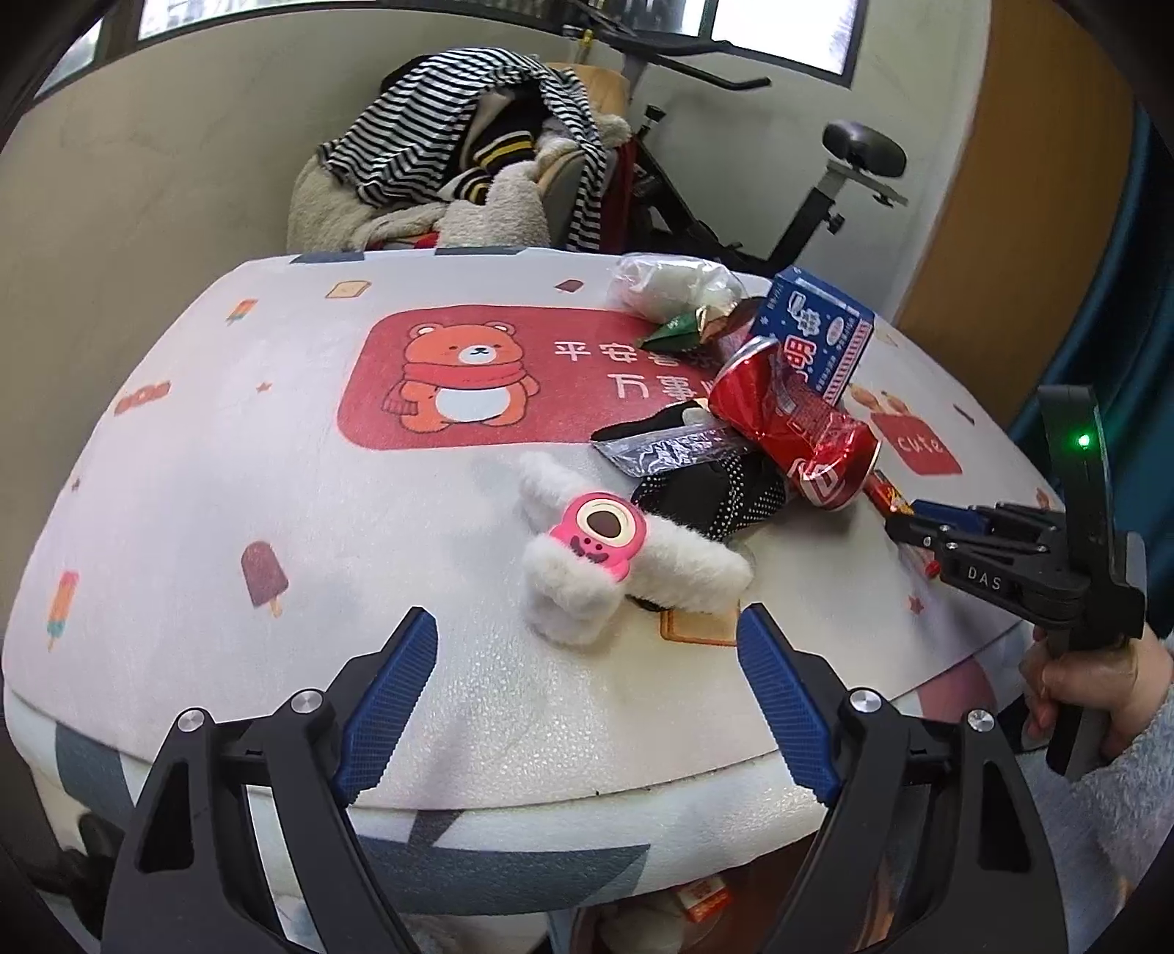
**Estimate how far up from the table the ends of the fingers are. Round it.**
2 in

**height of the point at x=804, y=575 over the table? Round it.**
0 in

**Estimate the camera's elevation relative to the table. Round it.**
7 in

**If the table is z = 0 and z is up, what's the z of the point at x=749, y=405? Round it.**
2 in

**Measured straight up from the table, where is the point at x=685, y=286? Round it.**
2 in

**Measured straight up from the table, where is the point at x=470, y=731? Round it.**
0 in

